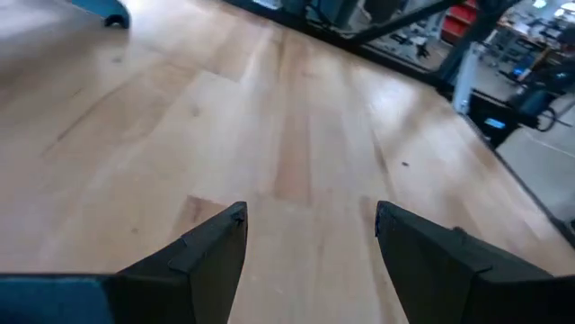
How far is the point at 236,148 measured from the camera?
24.2cm

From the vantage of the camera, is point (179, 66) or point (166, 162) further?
point (179, 66)

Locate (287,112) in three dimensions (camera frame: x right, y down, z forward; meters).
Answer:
(-0.003, -0.057, 0.321)

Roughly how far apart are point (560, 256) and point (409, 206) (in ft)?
0.594

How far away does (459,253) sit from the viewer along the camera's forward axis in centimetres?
6.7

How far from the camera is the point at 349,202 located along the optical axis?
24.3 centimetres

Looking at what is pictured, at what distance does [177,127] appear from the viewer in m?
0.236

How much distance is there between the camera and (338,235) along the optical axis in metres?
0.210

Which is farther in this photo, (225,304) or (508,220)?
(508,220)

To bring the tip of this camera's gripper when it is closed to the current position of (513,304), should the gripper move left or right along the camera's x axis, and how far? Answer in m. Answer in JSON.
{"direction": "right", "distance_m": 0.029}

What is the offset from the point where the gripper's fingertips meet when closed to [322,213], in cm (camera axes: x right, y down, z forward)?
(1.5, 1.8, 11.3)

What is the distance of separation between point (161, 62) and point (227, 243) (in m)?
0.287

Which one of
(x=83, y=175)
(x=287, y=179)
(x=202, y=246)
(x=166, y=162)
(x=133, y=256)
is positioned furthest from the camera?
(x=287, y=179)

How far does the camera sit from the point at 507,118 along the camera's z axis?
27.14 inches

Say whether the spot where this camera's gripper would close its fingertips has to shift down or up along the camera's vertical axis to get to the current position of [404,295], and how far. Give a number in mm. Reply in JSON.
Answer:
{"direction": "down", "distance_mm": 20}

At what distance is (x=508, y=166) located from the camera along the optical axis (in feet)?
1.449

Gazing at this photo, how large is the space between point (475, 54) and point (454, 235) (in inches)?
26.25

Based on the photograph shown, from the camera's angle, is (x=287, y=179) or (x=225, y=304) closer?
(x=225, y=304)

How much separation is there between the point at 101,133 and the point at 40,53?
117mm

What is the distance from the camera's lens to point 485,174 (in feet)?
1.281

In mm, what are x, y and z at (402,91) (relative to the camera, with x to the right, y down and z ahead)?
(212, -138, 547)

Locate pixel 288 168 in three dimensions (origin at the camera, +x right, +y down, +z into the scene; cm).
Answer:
(-0.1, 0.4, 24.7)

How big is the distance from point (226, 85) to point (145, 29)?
0.450ft

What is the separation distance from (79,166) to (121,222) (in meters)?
0.050

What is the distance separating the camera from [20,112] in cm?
19.1

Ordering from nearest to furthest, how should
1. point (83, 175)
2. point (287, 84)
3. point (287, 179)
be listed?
point (83, 175), point (287, 179), point (287, 84)

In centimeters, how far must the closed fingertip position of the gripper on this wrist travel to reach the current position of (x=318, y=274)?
8.6
